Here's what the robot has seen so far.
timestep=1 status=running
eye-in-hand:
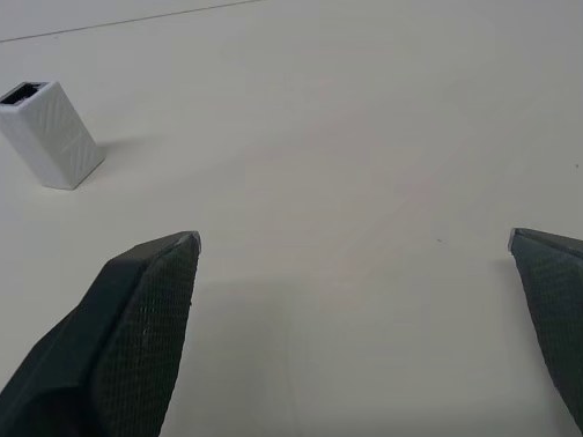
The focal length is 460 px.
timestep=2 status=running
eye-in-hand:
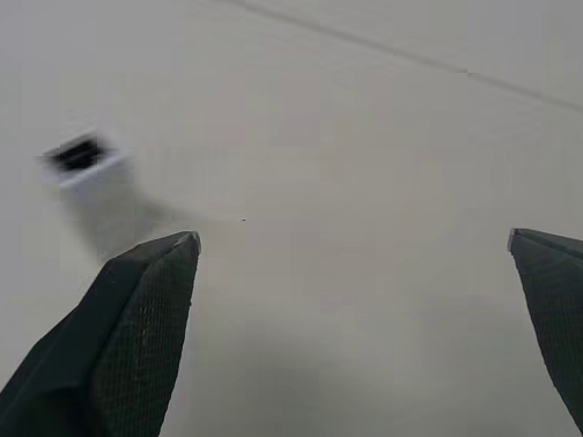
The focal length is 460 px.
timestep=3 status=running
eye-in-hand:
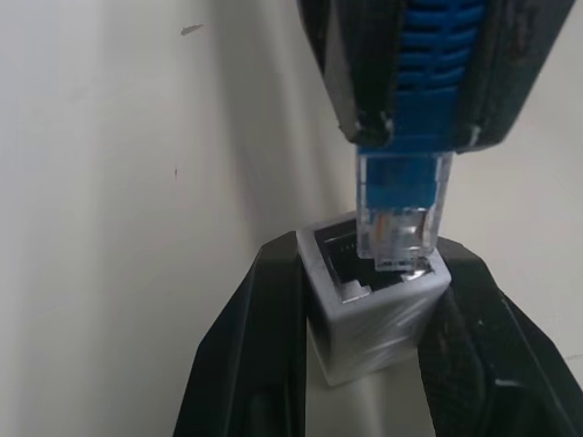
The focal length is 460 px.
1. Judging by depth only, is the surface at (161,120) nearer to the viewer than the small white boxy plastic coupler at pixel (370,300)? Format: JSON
{"result": false}
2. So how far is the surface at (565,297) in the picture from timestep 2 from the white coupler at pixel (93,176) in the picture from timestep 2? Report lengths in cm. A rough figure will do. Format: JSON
{"result_cm": 12}
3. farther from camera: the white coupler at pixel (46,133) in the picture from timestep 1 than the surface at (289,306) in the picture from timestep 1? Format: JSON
{"result": true}
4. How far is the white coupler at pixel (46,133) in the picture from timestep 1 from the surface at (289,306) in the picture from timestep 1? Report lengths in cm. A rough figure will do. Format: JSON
{"result_cm": 11}
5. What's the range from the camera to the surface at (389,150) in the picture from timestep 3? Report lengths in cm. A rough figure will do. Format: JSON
{"result_cm": 6}
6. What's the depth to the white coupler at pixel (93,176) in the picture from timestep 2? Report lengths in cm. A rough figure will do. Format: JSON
{"result_cm": 13}
